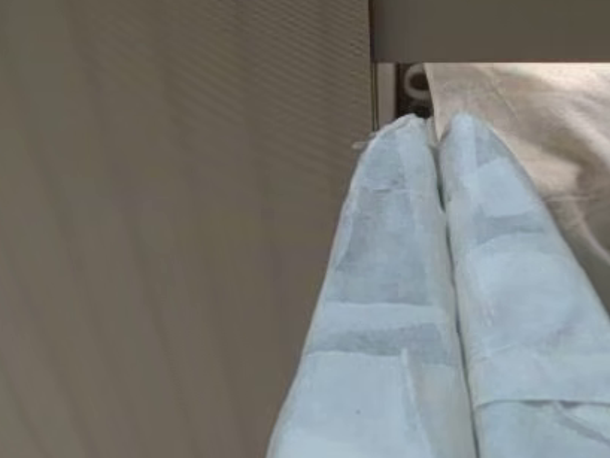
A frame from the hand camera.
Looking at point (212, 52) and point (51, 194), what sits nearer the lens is point (212, 52).
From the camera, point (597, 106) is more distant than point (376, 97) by 235 millimeters.
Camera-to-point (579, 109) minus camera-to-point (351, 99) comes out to 243 millimeters.
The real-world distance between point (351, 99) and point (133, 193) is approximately 157 millimeters.
